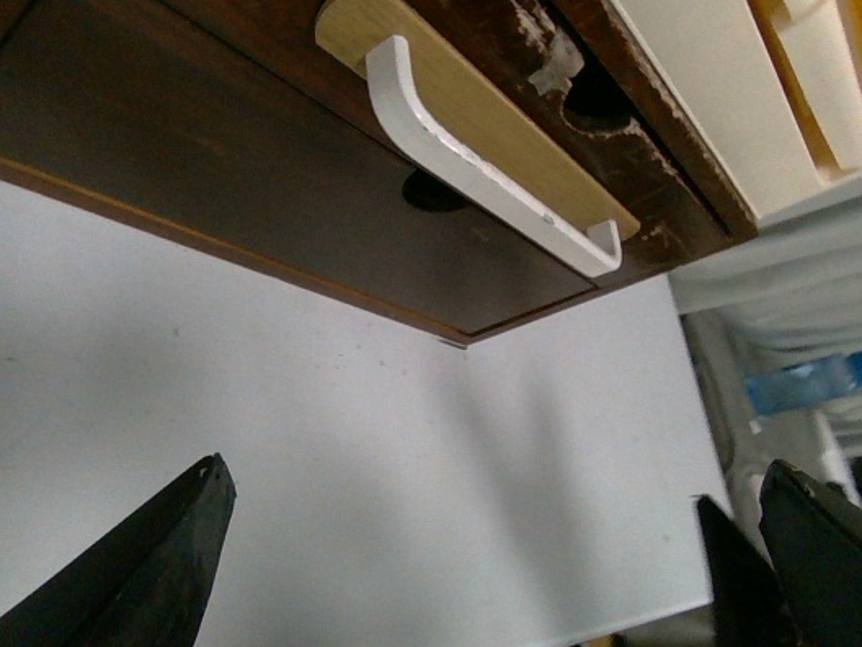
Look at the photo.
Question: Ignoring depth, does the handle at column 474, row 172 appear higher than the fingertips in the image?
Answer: yes

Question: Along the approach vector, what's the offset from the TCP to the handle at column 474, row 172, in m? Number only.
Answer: 0.141

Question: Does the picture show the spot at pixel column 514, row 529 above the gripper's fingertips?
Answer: no

